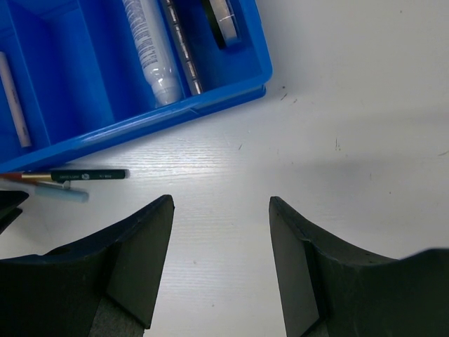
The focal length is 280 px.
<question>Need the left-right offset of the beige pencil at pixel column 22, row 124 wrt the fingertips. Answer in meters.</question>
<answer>0.270 meters to the left</answer>
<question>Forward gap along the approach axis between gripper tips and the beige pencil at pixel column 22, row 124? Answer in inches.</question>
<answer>7.5 inches</answer>
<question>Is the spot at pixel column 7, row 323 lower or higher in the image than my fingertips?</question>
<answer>lower</answer>
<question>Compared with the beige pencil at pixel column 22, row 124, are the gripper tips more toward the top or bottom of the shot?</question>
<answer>bottom</answer>
